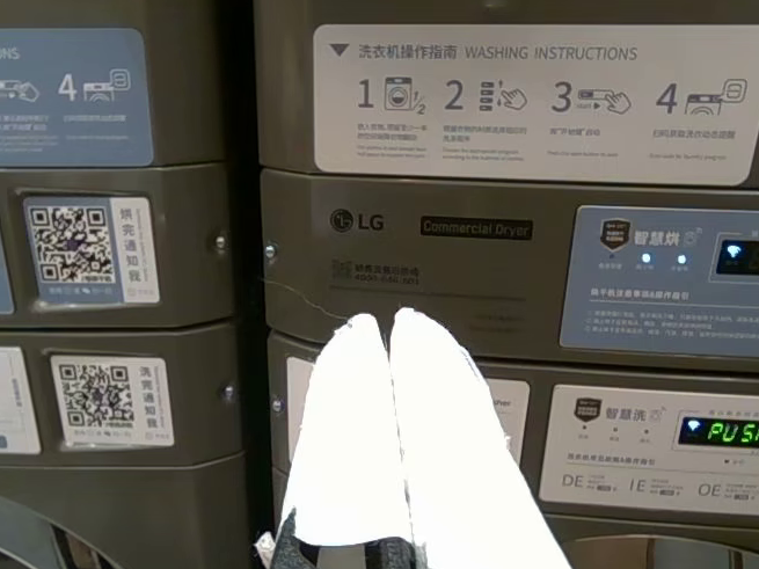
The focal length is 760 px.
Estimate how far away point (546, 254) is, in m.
0.525
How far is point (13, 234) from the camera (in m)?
0.592
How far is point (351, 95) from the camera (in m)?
0.508
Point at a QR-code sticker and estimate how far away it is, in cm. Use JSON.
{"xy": [108, 387], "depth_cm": 65.3}
